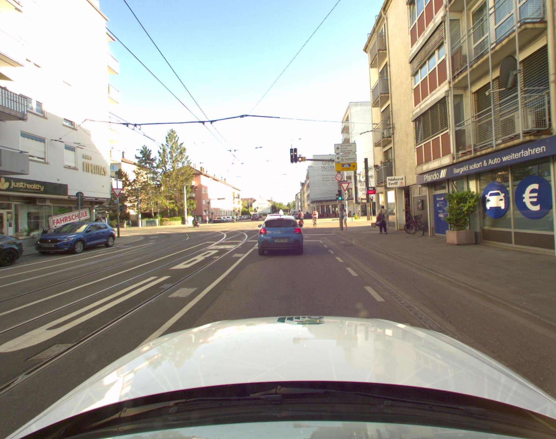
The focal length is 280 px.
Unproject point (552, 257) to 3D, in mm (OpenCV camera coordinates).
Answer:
(6590, 908, 6380)

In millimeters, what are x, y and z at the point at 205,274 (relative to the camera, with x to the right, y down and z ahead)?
(-1843, 1407, 7567)

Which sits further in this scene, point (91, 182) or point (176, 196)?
point (176, 196)

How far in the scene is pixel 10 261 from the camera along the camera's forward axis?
11866 mm

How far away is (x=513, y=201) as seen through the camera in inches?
311

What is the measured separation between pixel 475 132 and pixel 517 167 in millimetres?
1771

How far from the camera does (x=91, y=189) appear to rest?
22.1 meters

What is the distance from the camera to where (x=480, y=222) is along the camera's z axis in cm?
949

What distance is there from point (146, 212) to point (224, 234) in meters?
54.9

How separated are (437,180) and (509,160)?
3.89 m

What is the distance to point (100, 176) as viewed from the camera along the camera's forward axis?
908 inches

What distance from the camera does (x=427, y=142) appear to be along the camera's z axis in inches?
459

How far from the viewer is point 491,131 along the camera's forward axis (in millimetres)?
7812

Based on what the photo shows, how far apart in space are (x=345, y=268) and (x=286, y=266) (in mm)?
1666

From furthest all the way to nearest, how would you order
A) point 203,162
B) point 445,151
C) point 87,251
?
1. point 203,162
2. point 87,251
3. point 445,151

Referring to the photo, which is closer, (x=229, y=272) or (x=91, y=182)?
(x=229, y=272)

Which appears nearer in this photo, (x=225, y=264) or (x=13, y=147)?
(x=225, y=264)

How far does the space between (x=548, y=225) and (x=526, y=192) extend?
1.10 meters

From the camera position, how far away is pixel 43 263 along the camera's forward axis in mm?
12000

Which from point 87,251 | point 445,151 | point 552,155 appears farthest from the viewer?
point 87,251

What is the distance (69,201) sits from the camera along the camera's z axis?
22042 mm

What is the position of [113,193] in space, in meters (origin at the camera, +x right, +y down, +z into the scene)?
(-13.29, -2.16, 23.91)

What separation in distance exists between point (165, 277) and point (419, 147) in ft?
37.5
